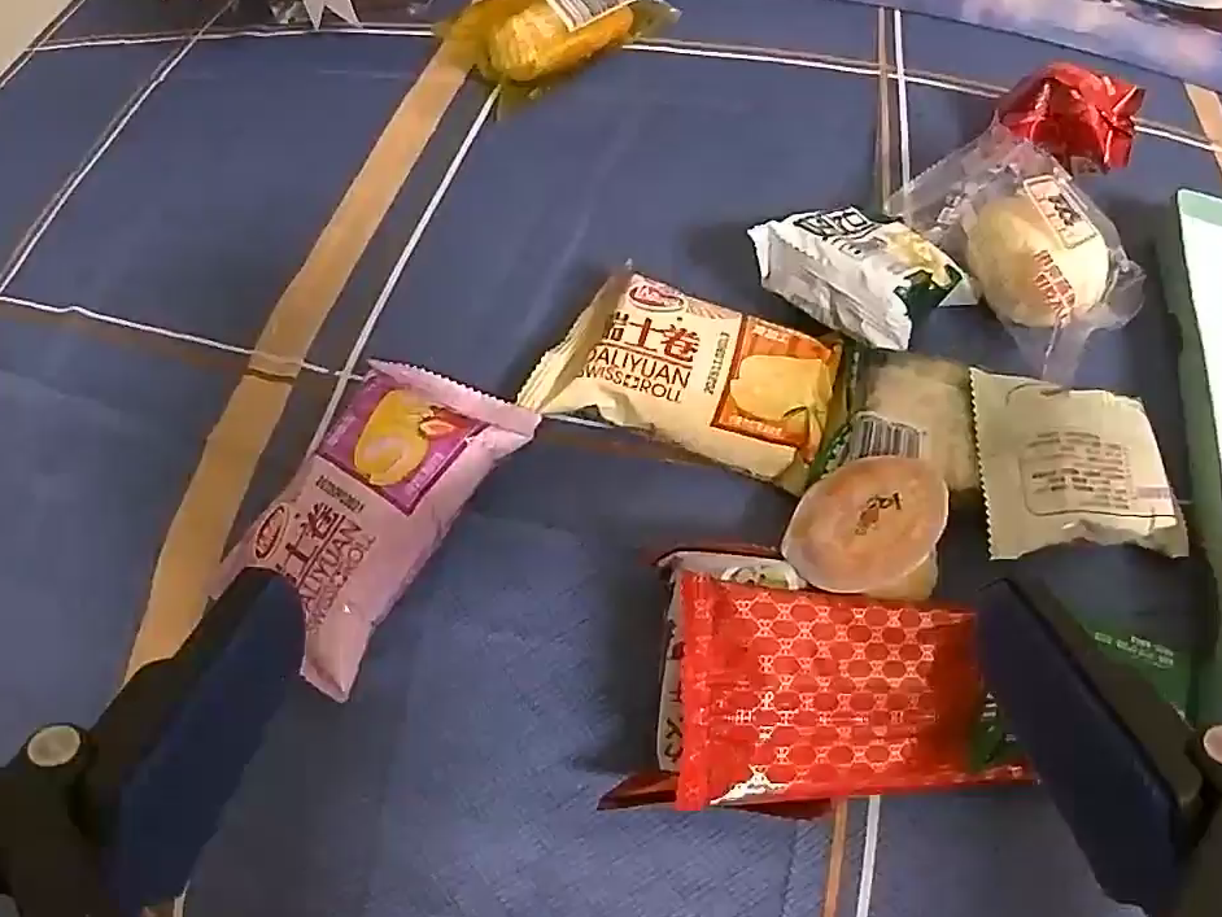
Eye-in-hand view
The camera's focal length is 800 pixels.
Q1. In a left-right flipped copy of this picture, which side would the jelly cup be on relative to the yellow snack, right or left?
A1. left

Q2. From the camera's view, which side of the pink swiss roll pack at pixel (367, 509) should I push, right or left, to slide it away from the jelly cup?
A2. right

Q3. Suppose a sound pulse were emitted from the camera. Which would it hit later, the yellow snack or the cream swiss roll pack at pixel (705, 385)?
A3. the yellow snack

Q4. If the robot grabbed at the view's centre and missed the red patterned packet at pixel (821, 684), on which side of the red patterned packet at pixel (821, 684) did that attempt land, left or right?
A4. left

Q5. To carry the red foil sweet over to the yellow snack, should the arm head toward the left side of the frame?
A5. yes

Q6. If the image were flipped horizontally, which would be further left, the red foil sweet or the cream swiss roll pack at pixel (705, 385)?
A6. the red foil sweet

